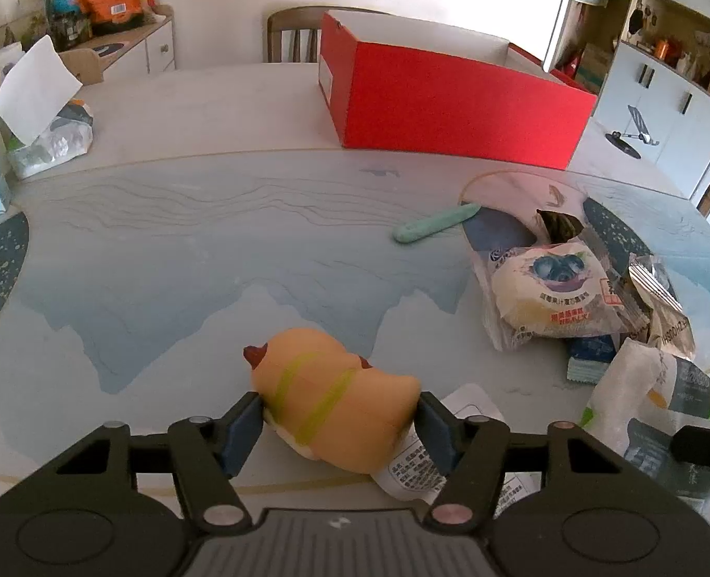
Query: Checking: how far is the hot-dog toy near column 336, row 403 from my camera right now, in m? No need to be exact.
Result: Close to 0.13 m.
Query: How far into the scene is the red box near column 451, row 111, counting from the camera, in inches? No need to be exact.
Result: The depth is 13 in.
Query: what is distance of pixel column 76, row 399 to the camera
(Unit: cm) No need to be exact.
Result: The camera is 16 cm from pixel column 76, row 399.
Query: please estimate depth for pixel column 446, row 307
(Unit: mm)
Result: Estimated at 238 mm.
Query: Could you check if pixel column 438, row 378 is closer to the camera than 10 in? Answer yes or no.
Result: Yes
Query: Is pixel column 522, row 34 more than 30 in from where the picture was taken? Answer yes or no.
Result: Yes
